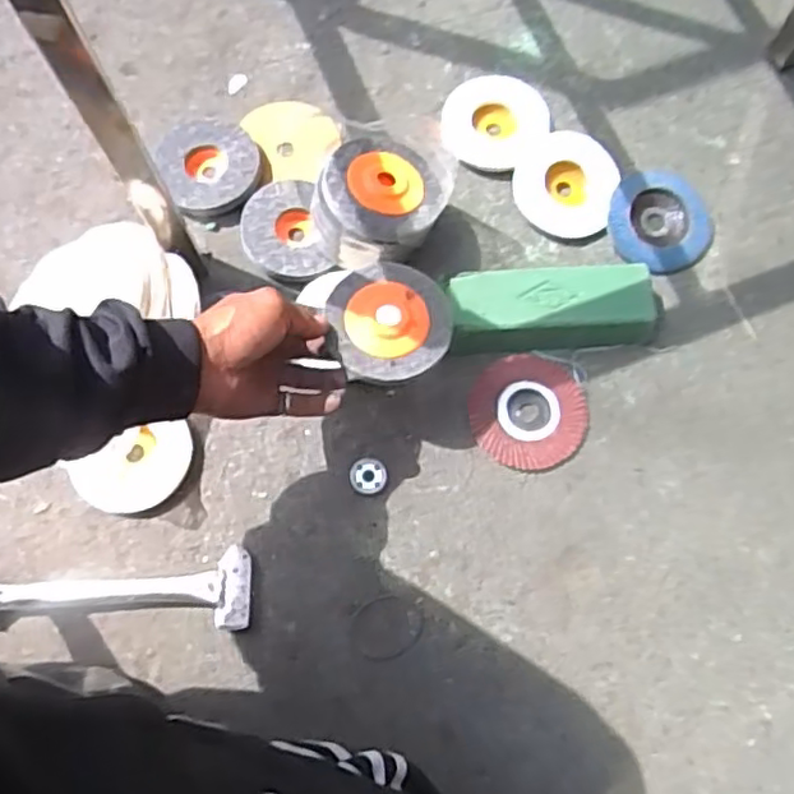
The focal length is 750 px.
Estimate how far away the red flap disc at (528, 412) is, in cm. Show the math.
Edges: (468, 412), (589, 412)
Real span ≈ 10.2 cm
Span in pixels = 589 - 468 = 121 px
Depth = focal length · real span / span in pixels = 750 · 10.2 / 121 = 63.2 cm
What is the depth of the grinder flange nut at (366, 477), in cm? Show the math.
Edges: (349, 477), (388, 477)
Real span ≈ 3.3 cm
Span in pixels = 388 - 349 = 39 px
Depth = focal length · real span / span in pixels = 750 · 3.3 / 39 = 63.5 cm
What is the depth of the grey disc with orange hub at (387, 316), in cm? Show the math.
Edges: (323, 314), (453, 314)
Real span ≈ 9.6 cm
Span in pixels = 453 - 323 = 130 px
Depth = focal length · real span / span in pixels = 750 · 9.6 / 130 = 55.4 cm
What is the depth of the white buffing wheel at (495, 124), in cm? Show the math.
Edges: (439, 124), (551, 124)
Real span ≈ 10.5 cm
Span in pixels = 551 - 439 = 112 px
Depth = focal length · real span / span in pixels = 750 · 10.5 / 112 = 70.3 cm
